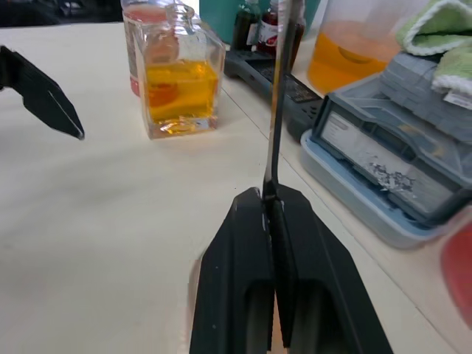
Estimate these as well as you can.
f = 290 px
the liquid located at (182, 88) z-depth ... 32cm
gripper opening for the liquid located at (182, 88) ... 8cm
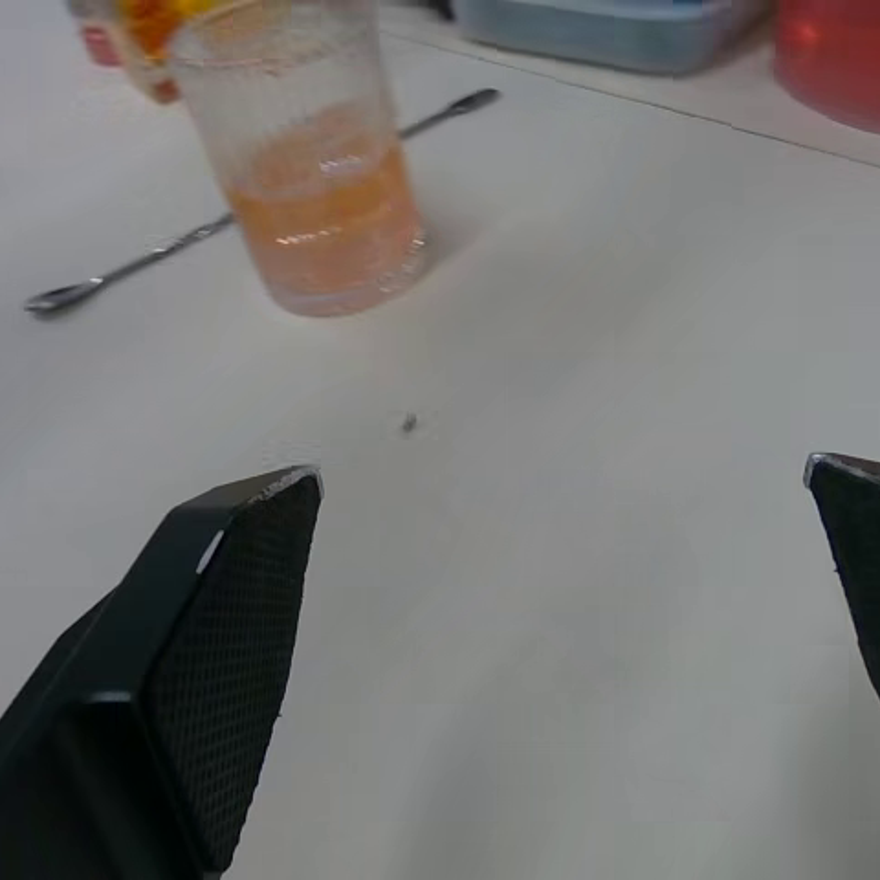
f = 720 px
the liquid located at (323, 206) z-depth ... 25cm
